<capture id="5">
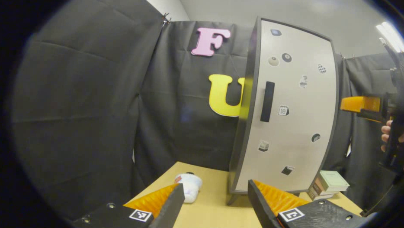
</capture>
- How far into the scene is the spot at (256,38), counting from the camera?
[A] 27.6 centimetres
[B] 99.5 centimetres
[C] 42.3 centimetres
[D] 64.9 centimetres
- C
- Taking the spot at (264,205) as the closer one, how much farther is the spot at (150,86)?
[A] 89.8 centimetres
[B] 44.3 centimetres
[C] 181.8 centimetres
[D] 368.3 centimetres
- A
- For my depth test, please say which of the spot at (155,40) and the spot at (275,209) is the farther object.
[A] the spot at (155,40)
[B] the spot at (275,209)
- A
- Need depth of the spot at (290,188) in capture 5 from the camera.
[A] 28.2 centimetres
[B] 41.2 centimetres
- B
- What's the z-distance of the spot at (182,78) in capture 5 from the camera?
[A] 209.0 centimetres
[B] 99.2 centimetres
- B
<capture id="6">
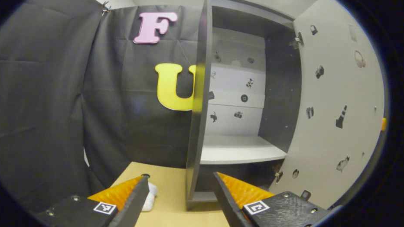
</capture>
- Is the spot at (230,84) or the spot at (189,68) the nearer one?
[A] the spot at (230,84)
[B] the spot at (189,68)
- A
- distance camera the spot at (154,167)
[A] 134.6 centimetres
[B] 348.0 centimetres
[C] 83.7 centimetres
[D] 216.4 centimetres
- C
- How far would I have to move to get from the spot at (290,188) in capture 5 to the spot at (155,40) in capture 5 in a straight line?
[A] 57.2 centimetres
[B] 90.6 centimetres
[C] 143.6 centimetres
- C
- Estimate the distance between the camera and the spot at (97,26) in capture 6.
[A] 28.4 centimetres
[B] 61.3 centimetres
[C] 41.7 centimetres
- B
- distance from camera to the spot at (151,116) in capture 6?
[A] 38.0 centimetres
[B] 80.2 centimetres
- B
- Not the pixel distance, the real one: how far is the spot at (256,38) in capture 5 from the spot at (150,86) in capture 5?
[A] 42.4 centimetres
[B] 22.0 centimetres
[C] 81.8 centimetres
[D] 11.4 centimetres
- C
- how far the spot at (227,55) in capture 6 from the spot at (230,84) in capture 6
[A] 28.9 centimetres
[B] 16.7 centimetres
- B
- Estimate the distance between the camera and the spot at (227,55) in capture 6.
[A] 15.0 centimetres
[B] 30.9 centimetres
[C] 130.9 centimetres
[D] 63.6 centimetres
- D
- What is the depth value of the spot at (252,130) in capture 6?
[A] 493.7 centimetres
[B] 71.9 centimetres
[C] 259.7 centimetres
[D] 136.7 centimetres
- B
